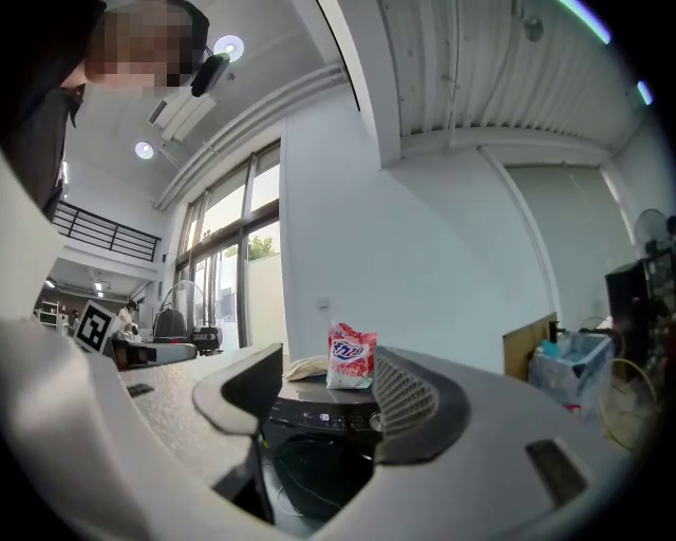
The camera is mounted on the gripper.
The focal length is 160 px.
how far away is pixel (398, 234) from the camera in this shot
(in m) That's 1.233 m.
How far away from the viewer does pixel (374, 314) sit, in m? That's 1.177 m.
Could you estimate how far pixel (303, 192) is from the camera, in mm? Pixel (303, 192) sits about 1658 mm away.
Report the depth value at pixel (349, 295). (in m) 1.274 m or so.
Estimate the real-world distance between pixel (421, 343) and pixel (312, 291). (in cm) Approximately 98.4 cm.
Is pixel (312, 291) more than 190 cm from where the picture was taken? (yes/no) No.
